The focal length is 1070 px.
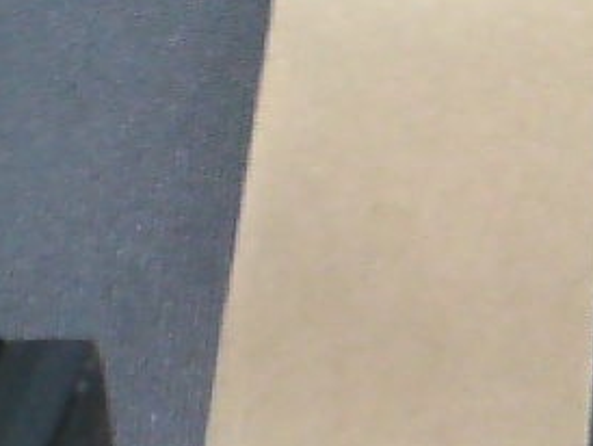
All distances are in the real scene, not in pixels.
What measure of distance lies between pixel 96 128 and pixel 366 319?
0.626ft

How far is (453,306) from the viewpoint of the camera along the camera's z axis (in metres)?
0.15

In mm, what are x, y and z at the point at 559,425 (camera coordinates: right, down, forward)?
(36, 27, 146)

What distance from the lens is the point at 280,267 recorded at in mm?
150

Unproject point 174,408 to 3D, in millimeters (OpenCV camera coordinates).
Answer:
(-34, 52, 313)

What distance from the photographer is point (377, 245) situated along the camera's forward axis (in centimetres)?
14.9

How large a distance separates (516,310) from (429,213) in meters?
0.02

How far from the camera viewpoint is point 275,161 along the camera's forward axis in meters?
0.15

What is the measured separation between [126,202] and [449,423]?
0.619 ft

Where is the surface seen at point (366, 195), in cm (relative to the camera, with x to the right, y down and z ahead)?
(1.0, -0.4, 15.0)

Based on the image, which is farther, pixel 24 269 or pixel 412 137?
pixel 24 269

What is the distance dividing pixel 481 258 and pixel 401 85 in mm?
27

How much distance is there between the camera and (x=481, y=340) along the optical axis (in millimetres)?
147

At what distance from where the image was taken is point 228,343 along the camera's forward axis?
150 mm

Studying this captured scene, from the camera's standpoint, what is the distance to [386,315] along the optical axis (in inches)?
5.85

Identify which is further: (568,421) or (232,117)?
(232,117)

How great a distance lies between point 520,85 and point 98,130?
194 mm

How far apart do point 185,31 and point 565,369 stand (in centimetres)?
20.3

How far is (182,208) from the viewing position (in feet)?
1.04

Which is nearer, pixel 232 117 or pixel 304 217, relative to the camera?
pixel 304 217

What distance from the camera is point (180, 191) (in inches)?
12.49
